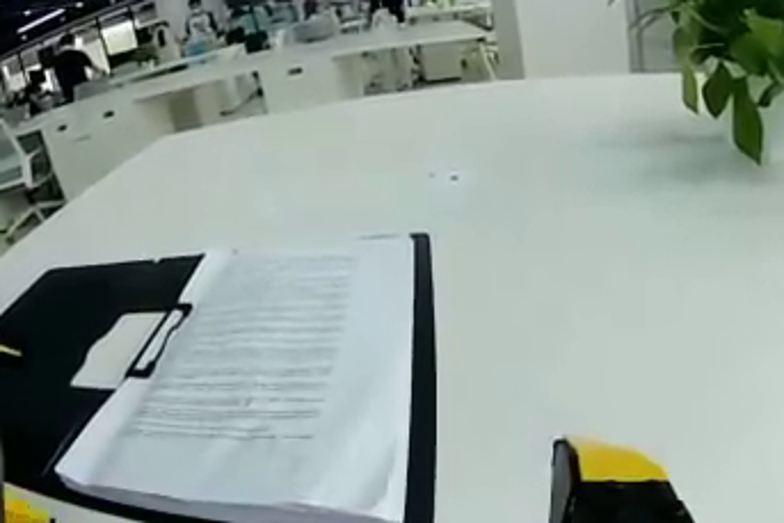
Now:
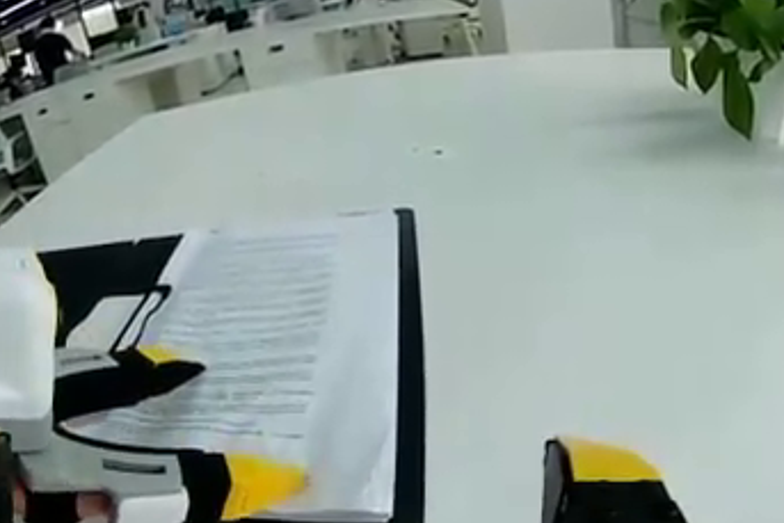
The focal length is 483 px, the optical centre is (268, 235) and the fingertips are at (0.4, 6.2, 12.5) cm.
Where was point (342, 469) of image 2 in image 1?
[354, 476]
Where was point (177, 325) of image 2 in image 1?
[196, 340]
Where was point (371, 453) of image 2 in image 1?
[383, 464]
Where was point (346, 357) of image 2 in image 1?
[360, 369]
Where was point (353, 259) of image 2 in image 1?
[369, 279]
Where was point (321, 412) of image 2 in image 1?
[333, 417]
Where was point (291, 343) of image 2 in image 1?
[306, 356]
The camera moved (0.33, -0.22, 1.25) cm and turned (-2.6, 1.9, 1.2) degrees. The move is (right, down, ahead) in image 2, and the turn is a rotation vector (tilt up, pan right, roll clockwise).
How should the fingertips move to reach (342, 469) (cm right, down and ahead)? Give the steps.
In image 1: (354, 476)
Lens distortion: too large to triangulate
Depth by eye ≈ 21.6 cm
Right of the camera ≈ 3.6 cm
Down from the camera ≈ 11.5 cm
From the fingertips = (right, down, depth) - fingertips = (3.6, 11.5, 21.6) - (0.4, 6.2, 12.5) = (3.2, 5.3, 9.1) cm
Would the fingertips close on that exact spot? no
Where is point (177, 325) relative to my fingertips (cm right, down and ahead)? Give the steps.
In image 1: (196, 340)
Lens distortion: small
Corrected for the turn = (196, 340) rotated by (2.6, -1.9, -1.2) degrees = (182, 319)
Disparity in y = 319 - 325 = -6 px, too small to triangulate
Depth by eye ≈ 36.1 cm
Right of the camera ≈ -7.0 cm
Down from the camera ≈ 6.9 cm
From the fingertips = (right, down, depth) - fingertips = (-7.0, 6.9, 36.1) - (0.4, 6.2, 12.5) = (-7.4, 0.7, 23.6) cm
Would the fingertips close on that exact spot? no
